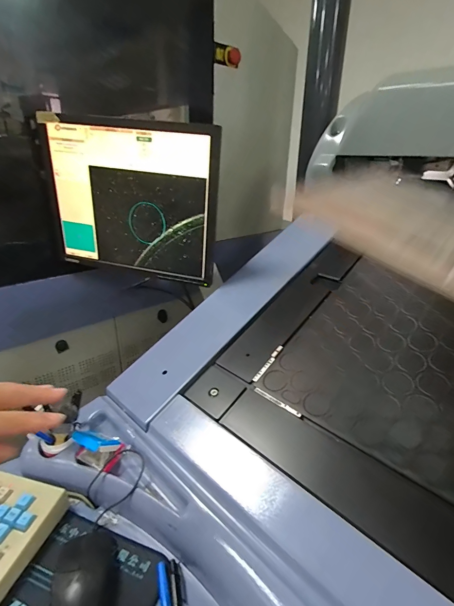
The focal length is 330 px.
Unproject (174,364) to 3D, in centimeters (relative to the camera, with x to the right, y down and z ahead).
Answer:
(-10.6, 12.2, 66.5)

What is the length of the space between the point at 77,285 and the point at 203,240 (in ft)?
1.314

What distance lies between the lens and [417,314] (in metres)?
0.525

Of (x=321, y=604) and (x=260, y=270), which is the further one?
(x=260, y=270)

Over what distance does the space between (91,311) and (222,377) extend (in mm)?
567

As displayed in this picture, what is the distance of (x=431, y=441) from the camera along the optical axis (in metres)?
0.381

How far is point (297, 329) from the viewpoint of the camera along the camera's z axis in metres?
0.567

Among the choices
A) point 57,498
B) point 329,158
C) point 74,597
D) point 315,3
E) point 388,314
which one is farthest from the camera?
point 315,3

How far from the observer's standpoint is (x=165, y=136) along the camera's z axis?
63.2 cm

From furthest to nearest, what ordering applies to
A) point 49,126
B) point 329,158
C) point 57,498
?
point 329,158, point 49,126, point 57,498

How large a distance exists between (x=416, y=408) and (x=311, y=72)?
1051 mm

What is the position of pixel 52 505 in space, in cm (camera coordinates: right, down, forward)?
(-23.0, 26.6, 43.7)

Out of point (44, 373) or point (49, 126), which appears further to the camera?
point (44, 373)

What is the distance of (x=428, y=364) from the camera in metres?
0.454

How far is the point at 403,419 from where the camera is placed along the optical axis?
407 mm

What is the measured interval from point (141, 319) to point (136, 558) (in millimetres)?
730

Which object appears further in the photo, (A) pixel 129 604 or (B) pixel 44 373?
(B) pixel 44 373

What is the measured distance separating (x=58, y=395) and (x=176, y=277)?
19.19 inches

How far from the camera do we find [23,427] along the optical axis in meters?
0.239

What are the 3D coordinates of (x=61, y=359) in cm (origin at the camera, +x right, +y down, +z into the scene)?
(-48.4, 16.4, 97.3)

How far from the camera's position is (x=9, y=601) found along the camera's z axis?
37.0 cm

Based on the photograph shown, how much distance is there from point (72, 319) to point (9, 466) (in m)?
0.453

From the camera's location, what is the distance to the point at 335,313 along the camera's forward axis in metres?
0.573
